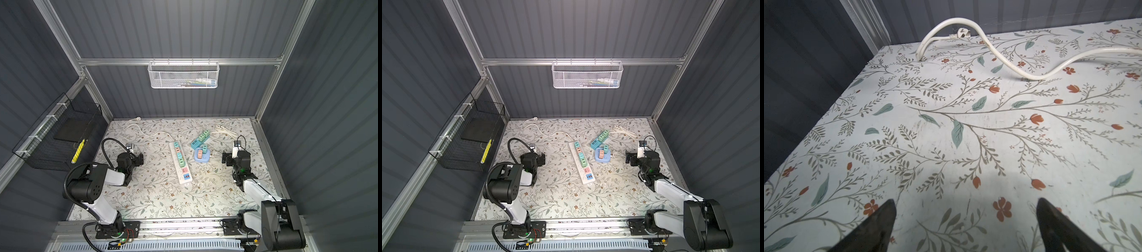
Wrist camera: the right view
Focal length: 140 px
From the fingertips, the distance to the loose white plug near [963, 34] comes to 0.35 m.
